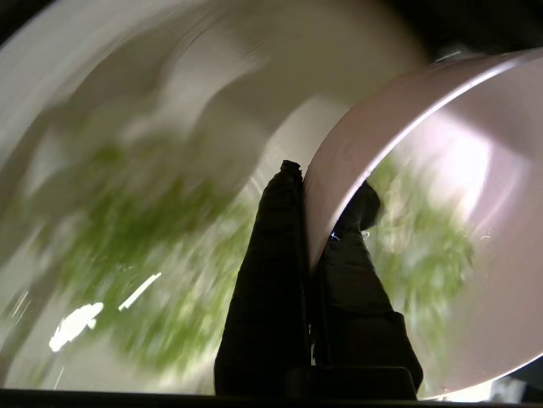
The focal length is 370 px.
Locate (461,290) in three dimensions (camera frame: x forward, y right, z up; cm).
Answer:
(17.8, 9.2, -4.2)

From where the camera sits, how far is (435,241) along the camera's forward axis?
179 mm

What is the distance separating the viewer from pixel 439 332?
0.177 meters

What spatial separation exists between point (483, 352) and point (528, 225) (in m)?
0.061

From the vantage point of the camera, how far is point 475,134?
155 millimetres

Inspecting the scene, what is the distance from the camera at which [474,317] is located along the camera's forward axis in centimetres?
17.5

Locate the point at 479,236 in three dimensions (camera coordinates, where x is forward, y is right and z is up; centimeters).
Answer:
(17.4, 9.8, -1.5)

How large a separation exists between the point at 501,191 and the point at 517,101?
0.045m

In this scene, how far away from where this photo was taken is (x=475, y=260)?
0.177m

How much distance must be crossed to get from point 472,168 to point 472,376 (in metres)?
0.094

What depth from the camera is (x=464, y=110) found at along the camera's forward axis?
0.480ft

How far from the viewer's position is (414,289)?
18.2 cm

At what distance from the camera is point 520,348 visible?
162 mm

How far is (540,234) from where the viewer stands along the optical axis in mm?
163

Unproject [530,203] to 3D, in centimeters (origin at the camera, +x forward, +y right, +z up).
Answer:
(16.3, 11.4, 0.0)

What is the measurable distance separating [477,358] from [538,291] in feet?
0.134
